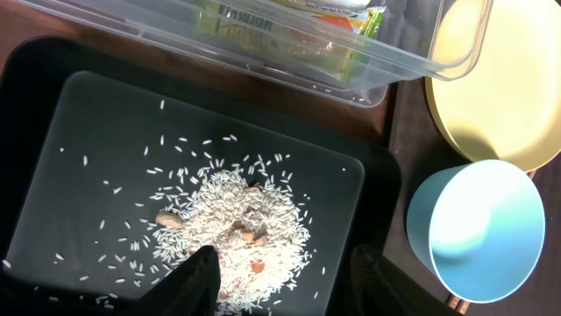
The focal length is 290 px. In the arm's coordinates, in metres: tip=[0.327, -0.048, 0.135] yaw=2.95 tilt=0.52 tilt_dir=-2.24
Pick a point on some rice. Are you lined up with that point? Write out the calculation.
Rice: at (230, 200)
Going straight down, the gripper lands at: (237, 199)
Error right in the picture ≈ -0.006 m
Error up in the picture ≈ -0.001 m
Picture right, in the arm's axes = (cos(yaw), sin(yaw)) = (cos(2.95), sin(2.95)) = (-0.982, 0.190)
Picture up, in the arm's axes = (-sin(yaw), cos(yaw)) = (-0.190, -0.982)
Move = error right × picture right + error up × picture up = -0.006 × (-0.982, 0.190) + (-0.001) × (-0.190, -0.982) = (0.006, 0.000) m
Target = tip + move = (0.327, -0.048) + (0.006, 0.000) = (0.333, -0.048) m
Length of the move = √(0.006² + 0.000²) = 0.006 m
Lined up (within 0.02 m)? 0.006 < 0.02, so yes
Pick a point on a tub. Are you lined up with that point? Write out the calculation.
Tub: at (264, 53)
Going straight down, the gripper lands at: (237, 199)
Error right in the picture ≈ 0.019 m
Error up in the picture ≈ 0.115 m
Picture right, in the arm's axes = (cos(yaw), sin(yaw)) = (cos(2.95), sin(2.95)) = (-0.982, 0.190)
Picture up, in the arm's axes = (-sin(yaw), cos(yaw)) = (-0.190, -0.982)
Move = error right × picture right + error up × picture up = 0.019 × (-0.982, 0.190) + 0.115 × (-0.190, -0.982) = (-0.041, -0.109) m
Target = tip + move = (0.327, -0.048) + (-0.041, -0.109) = (0.286, -0.157) m
Length of the move = √((-0.041)² + (-0.109)²) = 0.116 m
Lined up (within 0.02 m)? 0.116 ≥ 0.02, so no
